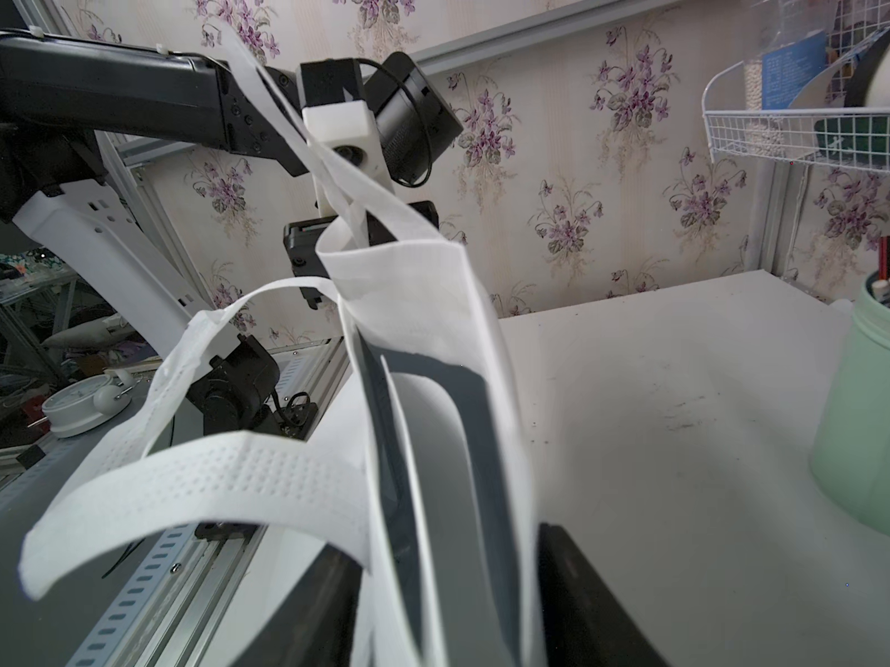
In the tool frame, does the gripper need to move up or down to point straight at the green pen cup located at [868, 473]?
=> Move down.
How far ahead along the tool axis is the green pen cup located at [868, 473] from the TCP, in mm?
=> Looks like 133 mm.
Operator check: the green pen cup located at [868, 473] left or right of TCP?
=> Going by the photo, right.
